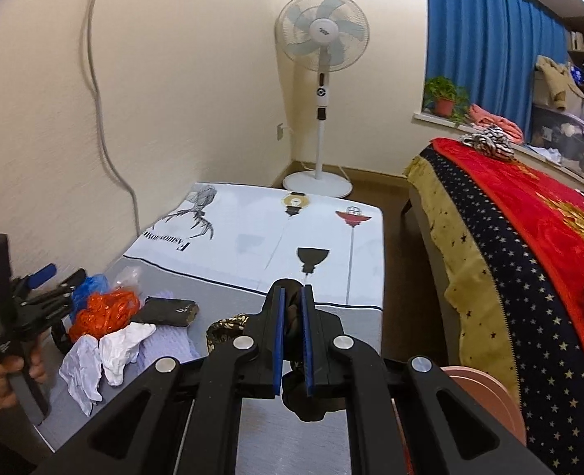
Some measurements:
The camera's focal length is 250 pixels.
Prompt: What's the distance from my viewpoint to the spot at pixel (144, 292)? Report lengths in cm. A rough figure will do.
Response: 35

Prompt: Depth-wise, the spot at pixel (403, 227) or the spot at pixel (459, 160): which comes first?
Response: spot at pixel (459, 160)

Prompt: Okay, the spot at pixel (347, 141) versus the spot at pixel (419, 218): which one's closer to the camera?
Response: spot at pixel (419, 218)

Prompt: How far off is the spot at pixel (398, 222) from whoever took this picture? Report lengths in cm. A rough figure will do.
Response: 124

Prompt: What is the distance between the camera and the spot at pixel (368, 34)? Report lengths in cm. A rough figure will do.
Response: 86

Prompt: What is the direct line distance between the spot at pixel (459, 160) and the spot at pixel (347, 141)? Report lengths in cm. A rough figure will do.
Response: 91

